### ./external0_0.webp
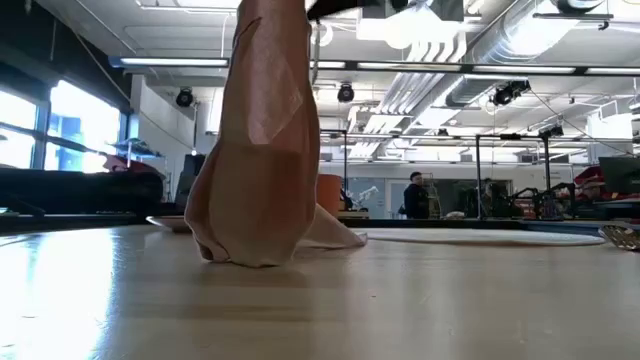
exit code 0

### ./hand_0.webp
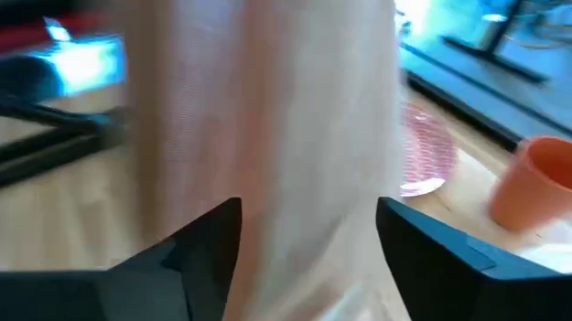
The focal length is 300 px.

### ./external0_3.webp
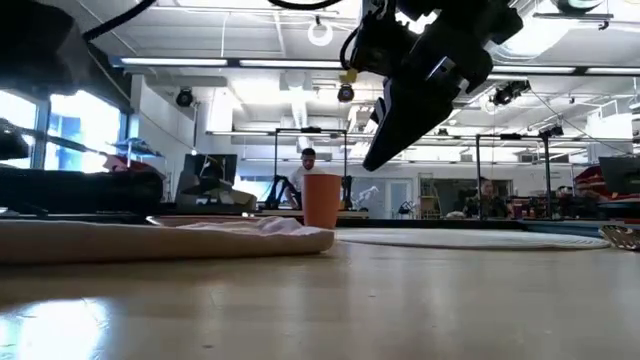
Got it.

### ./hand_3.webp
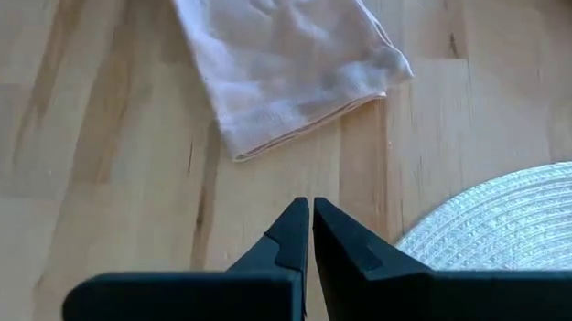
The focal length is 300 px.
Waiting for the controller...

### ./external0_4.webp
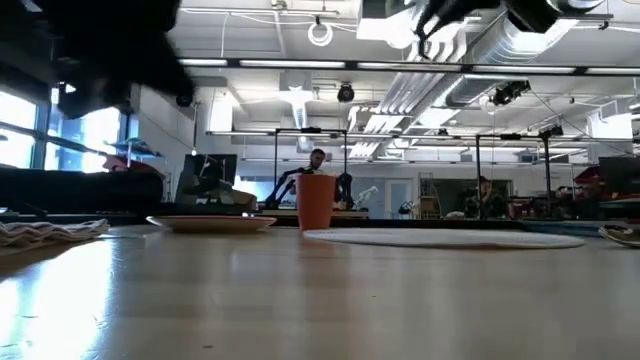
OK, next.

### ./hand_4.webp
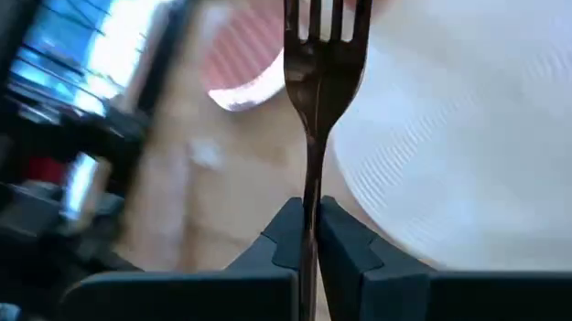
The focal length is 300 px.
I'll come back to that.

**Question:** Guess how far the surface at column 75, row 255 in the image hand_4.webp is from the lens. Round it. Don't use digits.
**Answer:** twenty-seven centimetres

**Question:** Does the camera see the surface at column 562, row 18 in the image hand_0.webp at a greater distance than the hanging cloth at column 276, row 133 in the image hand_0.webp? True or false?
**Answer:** true

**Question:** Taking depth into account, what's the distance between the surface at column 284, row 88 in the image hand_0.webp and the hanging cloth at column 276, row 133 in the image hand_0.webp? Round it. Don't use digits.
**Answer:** two centimetres

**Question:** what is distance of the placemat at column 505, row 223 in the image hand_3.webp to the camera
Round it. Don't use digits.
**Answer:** seventeen centimetres

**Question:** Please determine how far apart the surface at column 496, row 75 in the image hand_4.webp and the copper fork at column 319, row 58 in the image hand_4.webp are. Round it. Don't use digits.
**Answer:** twenty-eight centimetres

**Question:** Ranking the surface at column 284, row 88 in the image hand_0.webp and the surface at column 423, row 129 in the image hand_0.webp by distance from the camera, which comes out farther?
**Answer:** the surface at column 423, row 129 in the image hand_0.webp

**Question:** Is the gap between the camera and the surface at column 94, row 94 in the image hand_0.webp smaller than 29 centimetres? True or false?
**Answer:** false

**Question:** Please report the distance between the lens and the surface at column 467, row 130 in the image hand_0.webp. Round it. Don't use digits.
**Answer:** forty-nine centimetres

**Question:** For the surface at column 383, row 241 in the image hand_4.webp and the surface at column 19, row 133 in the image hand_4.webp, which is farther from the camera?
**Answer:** the surface at column 19, row 133 in the image hand_4.webp

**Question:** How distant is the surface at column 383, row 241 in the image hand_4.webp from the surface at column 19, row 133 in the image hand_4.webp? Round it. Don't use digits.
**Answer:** fifty-seven centimetres

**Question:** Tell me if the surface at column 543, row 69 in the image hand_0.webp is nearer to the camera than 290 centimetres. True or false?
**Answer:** true

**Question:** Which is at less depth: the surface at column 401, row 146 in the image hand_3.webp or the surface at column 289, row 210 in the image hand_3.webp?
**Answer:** the surface at column 289, row 210 in the image hand_3.webp

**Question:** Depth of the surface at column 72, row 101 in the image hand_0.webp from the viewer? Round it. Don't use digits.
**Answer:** fifty-five centimetres

